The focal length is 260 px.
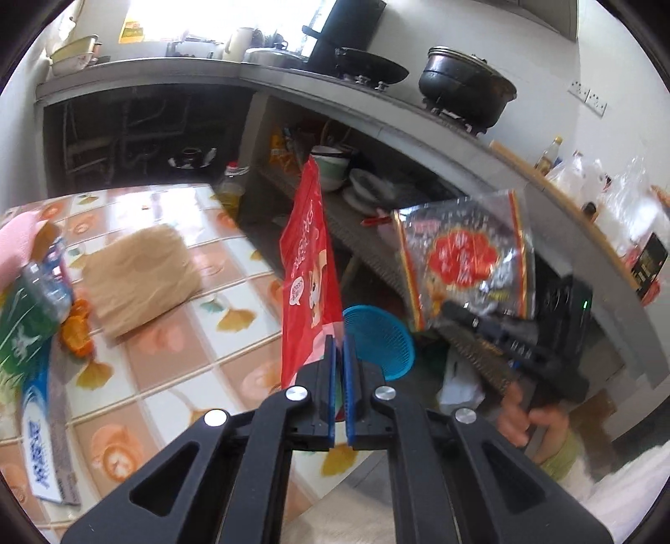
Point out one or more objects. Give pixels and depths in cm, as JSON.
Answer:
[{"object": "desk", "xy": [176, 334], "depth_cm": 25.4}]

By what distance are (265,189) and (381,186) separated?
0.564 m

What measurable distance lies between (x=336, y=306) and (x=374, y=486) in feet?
2.489

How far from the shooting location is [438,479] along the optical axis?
0.134ft

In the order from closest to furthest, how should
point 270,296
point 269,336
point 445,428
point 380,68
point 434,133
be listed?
point 445,428 < point 269,336 < point 270,296 < point 434,133 < point 380,68

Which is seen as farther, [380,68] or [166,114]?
[166,114]

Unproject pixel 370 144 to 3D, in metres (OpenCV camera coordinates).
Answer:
(0.183, -0.674, 1.141)

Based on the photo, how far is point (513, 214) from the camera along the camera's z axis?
212 millimetres

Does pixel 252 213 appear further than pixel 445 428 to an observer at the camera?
Yes

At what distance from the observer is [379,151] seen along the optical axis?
110.9 centimetres

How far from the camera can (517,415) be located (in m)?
0.175

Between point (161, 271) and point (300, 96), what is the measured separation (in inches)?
28.72

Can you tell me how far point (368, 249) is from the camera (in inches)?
29.79

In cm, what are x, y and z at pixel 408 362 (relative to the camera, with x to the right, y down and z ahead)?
(21.4, 23.3, 69.3)

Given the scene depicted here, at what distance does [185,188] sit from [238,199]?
62.2 centimetres

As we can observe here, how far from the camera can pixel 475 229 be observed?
0.232 meters

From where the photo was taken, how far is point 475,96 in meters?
0.471

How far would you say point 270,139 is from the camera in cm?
96.4
